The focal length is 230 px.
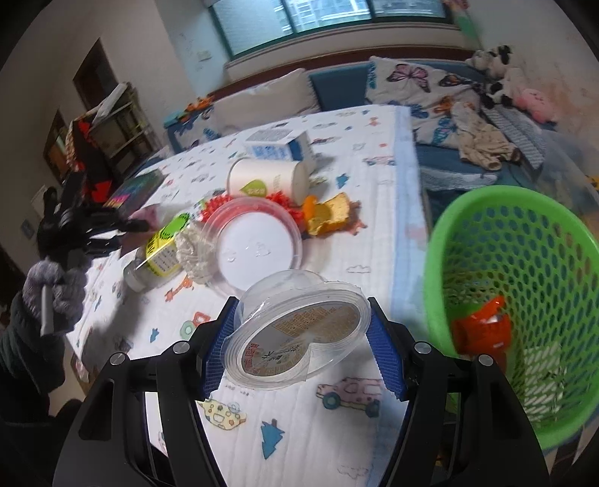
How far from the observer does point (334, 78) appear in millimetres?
999

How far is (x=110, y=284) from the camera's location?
0.31 m

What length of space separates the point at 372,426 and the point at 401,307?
0.295 ft

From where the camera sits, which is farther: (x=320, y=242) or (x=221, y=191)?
(x=221, y=191)

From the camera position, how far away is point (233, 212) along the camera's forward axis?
0.22 meters

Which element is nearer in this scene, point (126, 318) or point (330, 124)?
point (126, 318)

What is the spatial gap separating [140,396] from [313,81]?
1365 millimetres

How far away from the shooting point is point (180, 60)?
45.54 inches

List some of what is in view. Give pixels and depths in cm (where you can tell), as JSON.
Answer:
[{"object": "paper cup", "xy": [266, 179], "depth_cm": 25.2}, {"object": "clear plastic lid", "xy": [258, 244]}, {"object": "clear round plastic container", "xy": [300, 338]}, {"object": "green mesh basket", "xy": [527, 240]}, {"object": "green-labelled bottle", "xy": [160, 251], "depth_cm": 24.1}]

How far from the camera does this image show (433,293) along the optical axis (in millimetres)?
142

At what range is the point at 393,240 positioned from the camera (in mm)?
204

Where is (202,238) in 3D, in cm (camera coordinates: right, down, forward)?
(-9.4, -0.4, 21.3)

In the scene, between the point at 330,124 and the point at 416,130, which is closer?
the point at 330,124

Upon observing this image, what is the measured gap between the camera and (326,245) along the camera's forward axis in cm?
22.7

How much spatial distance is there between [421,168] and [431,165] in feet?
0.14

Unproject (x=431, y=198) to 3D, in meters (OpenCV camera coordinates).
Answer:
(0.401, -0.137, 0.622)

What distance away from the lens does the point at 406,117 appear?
39.3 centimetres

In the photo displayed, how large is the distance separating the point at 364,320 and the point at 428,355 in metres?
0.04
